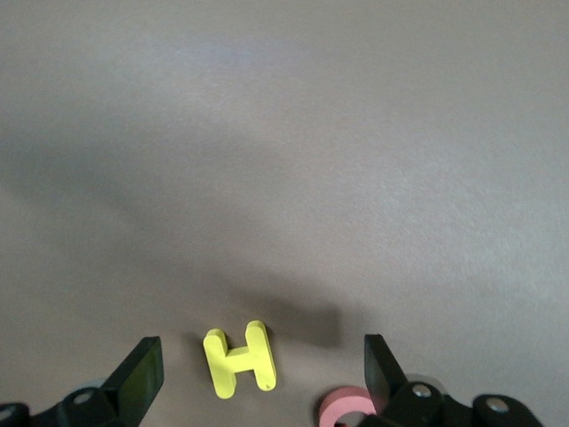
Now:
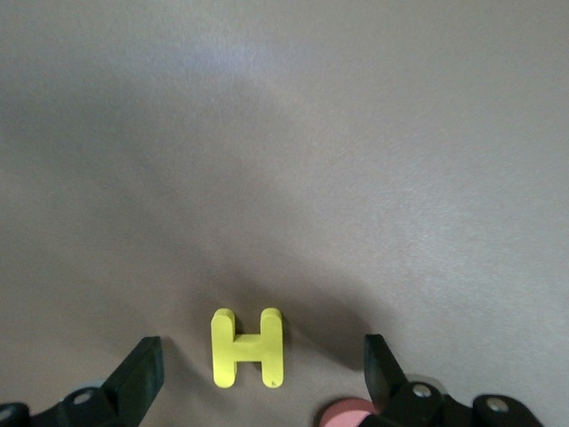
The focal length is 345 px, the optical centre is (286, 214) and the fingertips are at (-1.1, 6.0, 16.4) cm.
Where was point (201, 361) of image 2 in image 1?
[198, 374]
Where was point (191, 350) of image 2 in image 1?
[188, 366]
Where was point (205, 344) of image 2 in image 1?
[201, 359]
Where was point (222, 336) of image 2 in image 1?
[215, 354]
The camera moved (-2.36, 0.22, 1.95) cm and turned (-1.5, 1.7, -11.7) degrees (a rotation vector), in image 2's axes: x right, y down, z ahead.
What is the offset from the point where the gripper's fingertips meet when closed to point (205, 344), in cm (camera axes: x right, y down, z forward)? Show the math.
Same point in image 1: (201, 359)
Lens distortion: small
With the camera's turn undone = (201, 359) rotated by (1.5, -1.7, 11.7) degrees = (164, 329)
Parallax in x = 164 − 205 = -41 px
Pixels from centre = 164 − 286 = -122 px
Depth = (focal length × move right − pixels from centre × move ahead) / parallax = (345 × (-2.36) − (-122) × 1.95) / (-41) = (-814.2 − (-237.9)) / (-41) = -576.3 / (-41) = 14.1 cm
Right of the camera = (x − centre x) × depth / focal length = (205 − 286) × 14.1 / 345 = -3.3 cm
Down from the camera = (y − centre y) × depth / focal length = (344 − 214) × 14.1 / 345 = 5.3 cm
Offset = (right, down, depth) − fingertips = (-3.3, 5.3, 14.1) − (-1.1, 6.0, 16.4) = (-2.2, -0.7, -2.3) cm
Between the fingers? maybe
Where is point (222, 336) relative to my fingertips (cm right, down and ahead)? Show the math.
Same point in image 1: (215, 354)
Lens distortion: small
With the camera's turn undone = (215, 354) rotated by (1.5, -1.7, 11.7) degrees = (179, 326)
Parallax in x = 179 − 222 = -43 px
Pixels from centre = 179 − 286 = -107 px
Depth = (focal length × move right − pixels from centre × move ahead) / parallax = (345 × (-2.36) − (-107) × 1.95) / (-43) = (-814.2 − (-208.65)) / (-43) = -605.55 / (-43) = 14.1 cm
Right of the camera = (x − centre x) × depth / focal length = (222 − 286) × 14.1 / 345 = -2.6 cm
Down from the camera = (y − centre y) × depth / focal length = (336 − 214) × 14.1 / 345 = 5.0 cm
Offset = (right, down, depth) − fingertips = (-2.6, 5.0, 14.1) − (-1.1, 6.0, 16.4) = (-1.5, -1.0, -2.3) cm
Between the fingers? maybe
